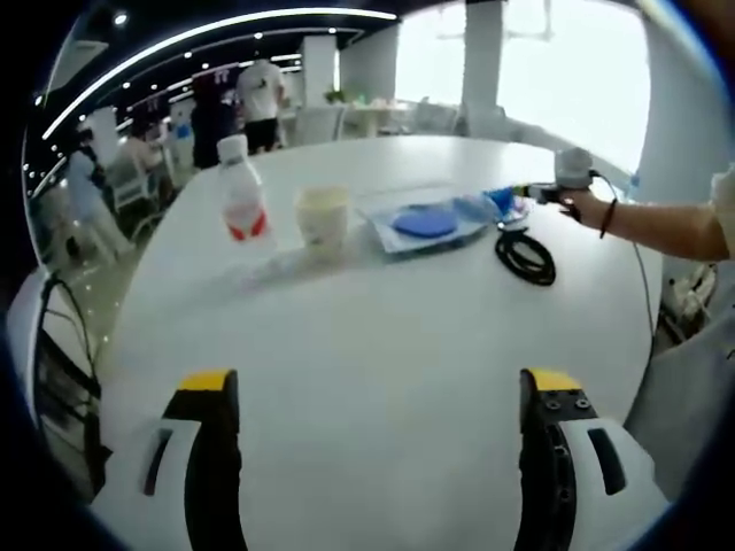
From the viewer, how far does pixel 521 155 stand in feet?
3.314

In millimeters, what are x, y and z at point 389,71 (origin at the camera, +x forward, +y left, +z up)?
(3434, -244, 3675)

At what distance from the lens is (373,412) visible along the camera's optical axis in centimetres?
17.3

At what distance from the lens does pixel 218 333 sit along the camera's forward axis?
0.221m

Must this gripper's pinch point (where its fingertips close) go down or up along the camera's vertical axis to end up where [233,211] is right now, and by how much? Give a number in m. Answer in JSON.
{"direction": "up", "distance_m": 0.111}

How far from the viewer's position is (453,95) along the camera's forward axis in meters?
2.626

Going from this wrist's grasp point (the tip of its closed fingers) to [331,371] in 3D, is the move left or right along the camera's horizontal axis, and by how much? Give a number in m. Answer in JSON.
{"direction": "left", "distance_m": 0.038}

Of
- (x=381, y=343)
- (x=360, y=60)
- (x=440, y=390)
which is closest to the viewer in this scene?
(x=440, y=390)

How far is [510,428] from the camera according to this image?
0.500 ft

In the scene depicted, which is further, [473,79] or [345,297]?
[473,79]

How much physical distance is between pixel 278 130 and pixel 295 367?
262.4 cm

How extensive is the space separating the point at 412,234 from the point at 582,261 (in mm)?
335

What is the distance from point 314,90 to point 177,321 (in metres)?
5.653

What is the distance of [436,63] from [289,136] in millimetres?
2392

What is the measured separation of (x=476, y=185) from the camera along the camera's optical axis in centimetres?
55.8

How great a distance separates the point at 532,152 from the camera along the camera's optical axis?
1193 mm

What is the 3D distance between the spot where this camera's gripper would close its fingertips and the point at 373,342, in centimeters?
10.3

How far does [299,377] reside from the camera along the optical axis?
7.65 inches

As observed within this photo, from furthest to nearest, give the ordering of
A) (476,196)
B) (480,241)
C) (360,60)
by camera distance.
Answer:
(360,60) > (476,196) > (480,241)

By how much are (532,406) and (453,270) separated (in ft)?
0.807

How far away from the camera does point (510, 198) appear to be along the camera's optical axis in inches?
16.93

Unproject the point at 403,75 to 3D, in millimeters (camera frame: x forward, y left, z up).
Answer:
(3203, -464, 3344)

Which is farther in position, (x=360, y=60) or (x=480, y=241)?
(x=360, y=60)

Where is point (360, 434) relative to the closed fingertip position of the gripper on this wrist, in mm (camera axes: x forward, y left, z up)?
(34, 11, -79)

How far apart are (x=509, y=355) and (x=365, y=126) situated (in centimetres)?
365.0

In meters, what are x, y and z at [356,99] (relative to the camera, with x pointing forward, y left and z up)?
(2.832, 0.285, 2.400)
